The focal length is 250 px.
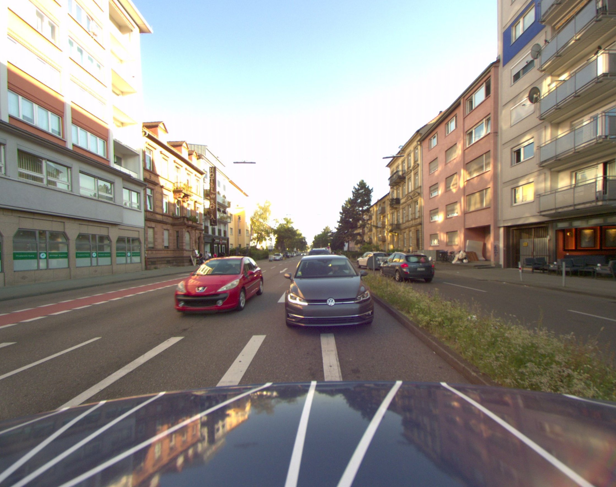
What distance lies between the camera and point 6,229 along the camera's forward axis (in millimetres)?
13199

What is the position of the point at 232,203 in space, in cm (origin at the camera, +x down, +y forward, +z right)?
(-776, 5095, -1501)

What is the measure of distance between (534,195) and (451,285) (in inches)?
391

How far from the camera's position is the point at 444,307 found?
5995 mm

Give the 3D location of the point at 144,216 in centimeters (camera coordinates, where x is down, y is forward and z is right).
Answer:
(-248, 2405, -1524)

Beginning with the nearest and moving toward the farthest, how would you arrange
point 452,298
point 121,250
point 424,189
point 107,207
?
point 452,298 < point 107,207 < point 121,250 < point 424,189

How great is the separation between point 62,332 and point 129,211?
19.1 m

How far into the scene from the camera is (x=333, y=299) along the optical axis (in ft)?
15.0

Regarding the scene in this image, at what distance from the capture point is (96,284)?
15281mm

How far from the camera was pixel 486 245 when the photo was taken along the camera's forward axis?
22.5 m

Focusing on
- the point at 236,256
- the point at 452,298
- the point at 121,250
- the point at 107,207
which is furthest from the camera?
the point at 236,256

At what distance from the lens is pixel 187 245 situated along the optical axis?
30122mm

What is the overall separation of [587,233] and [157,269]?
3330cm

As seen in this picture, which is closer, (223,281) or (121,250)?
(223,281)

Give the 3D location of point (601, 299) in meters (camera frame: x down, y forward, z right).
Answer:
(1.85, 8.01, 9.69)

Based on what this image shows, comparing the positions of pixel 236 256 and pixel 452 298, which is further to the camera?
pixel 236 256

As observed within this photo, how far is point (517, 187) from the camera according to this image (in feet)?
56.3

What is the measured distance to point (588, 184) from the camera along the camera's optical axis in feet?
44.2

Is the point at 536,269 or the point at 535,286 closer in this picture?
the point at 535,286

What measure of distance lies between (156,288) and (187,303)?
8611mm

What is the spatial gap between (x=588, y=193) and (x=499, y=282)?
5664 millimetres

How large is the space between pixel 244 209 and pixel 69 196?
1425 inches

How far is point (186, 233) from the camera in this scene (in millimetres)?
30169
